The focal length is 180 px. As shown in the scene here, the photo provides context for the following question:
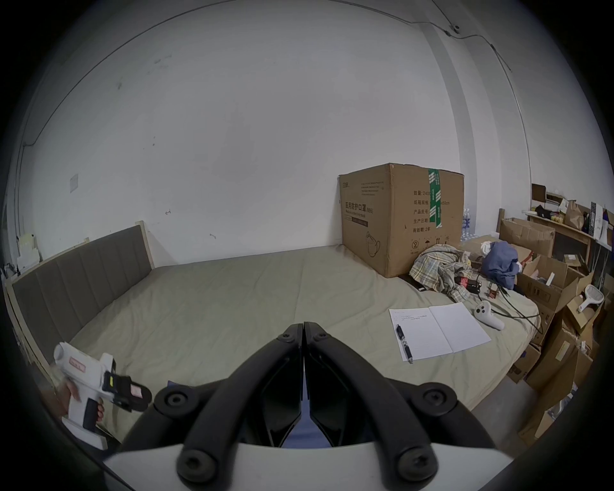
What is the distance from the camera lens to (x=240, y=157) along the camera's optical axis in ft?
3.48

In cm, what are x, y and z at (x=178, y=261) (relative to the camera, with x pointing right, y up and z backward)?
(-97.9, -11.6, -116.2)

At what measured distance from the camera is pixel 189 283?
828 mm

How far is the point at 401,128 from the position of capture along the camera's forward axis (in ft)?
3.72

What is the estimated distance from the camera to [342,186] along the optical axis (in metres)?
1.18

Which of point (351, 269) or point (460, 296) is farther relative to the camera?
point (351, 269)

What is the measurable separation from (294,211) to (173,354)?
106.1cm

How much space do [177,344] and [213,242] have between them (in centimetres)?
87.6

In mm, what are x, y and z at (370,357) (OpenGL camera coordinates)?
(155, -273, -375)

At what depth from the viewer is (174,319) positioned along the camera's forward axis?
1.752 ft

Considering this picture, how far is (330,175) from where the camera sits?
1194mm

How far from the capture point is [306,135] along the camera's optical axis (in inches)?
42.70

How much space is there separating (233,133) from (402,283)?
1315mm

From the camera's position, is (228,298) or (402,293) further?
(228,298)

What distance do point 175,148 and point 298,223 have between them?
1.07 meters

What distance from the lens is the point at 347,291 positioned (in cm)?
68.6

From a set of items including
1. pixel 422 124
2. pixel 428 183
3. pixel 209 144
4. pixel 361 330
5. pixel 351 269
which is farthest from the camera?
pixel 422 124

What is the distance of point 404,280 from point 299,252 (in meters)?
0.68

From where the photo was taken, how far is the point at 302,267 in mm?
961

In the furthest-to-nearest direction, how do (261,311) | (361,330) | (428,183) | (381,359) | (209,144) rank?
(209,144), (428,183), (261,311), (361,330), (381,359)

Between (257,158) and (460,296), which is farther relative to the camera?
(257,158)

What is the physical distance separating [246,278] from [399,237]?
2.437ft

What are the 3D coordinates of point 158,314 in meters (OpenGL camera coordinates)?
(-0.609, -0.280, -0.547)
